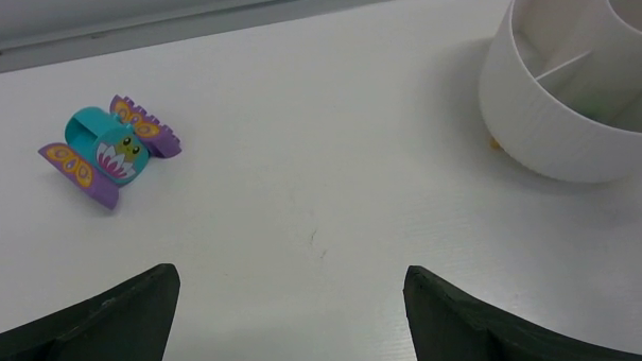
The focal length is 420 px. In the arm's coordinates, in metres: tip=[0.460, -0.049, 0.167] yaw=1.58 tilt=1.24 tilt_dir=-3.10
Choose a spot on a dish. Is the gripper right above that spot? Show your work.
Dish: pixel (557, 107)
Going straight down, the gripper lands at: (319, 329)
Gap right in the image ≈ 0.148 m
Gap up in the image ≈ 0.112 m
Image right, in the arm's axes = (cos(yaw), sin(yaw)) = (cos(1.58), sin(1.58)) = (-0.009, 1.000)
Image up, in the arm's axes = (-sin(yaw), cos(yaw)) = (-1.000, -0.009)
Move = gap right × image right + gap up × image up = 0.148 × (-0.009, 1.000) + 0.112 × (-1.000, -0.009) = (-0.113, 0.147) m
Target = tip + move = (0.460, -0.049) + (-0.113, 0.147) = (0.347, 0.098) m
Distance to move = √((-0.113)² + 0.147²) = 0.185 m
Lined up (within 0.02 m)? 0.185 ≥ 0.02, so no
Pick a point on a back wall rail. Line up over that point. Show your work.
Back wall rail: pixel (229, 12)
Going straight down, the gripper lands at: (319, 329)
Gap right in the image ≈ -0.087 m
Gap up in the image ≈ 0.321 m
Image right, in the arm's axes = (cos(yaw), sin(yaw)) = (cos(1.58), sin(1.58)) = (-0.009, 1.000)
Image up, in the arm's axes = (-sin(yaw), cos(yaw)) = (-1.000, -0.009)
Move = gap right × image right + gap up × image up = -0.087 × (-0.009, 1.000) + 0.321 × (-1.000, -0.009) = (-0.320, -0.090) m
Target = tip + move = (0.460, -0.049) + (-0.320, -0.090) = (0.140, -0.139) m
Distance to move = √((-0.320)² + (-0.090)²) = 0.332 m
Lined up before the move (within 0.02 m)? 0.332 ≥ 0.02, so no
